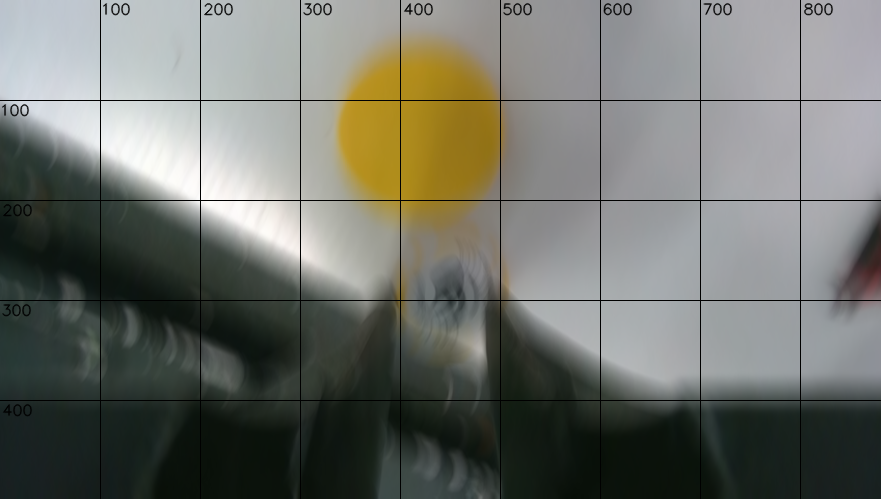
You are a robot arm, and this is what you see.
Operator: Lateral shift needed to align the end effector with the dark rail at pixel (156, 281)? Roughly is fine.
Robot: left: 10 cm
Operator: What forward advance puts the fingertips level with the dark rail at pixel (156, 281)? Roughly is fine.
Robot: 1 cm
